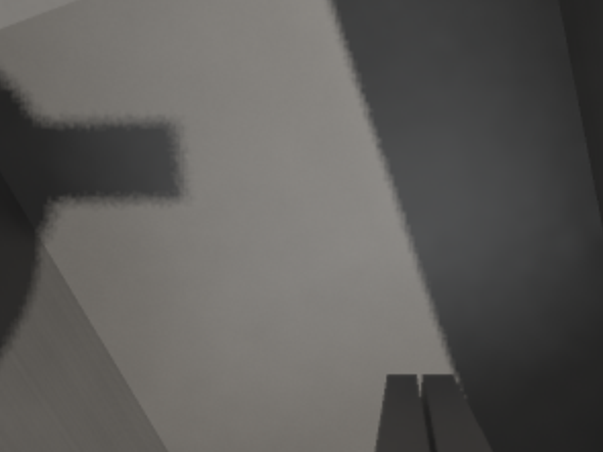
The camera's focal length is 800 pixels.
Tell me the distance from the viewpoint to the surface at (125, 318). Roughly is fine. Approximately 8 inches.
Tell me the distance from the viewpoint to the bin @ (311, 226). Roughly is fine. Approximately 8 inches.
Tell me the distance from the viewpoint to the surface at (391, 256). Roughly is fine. Approximately 8 inches.
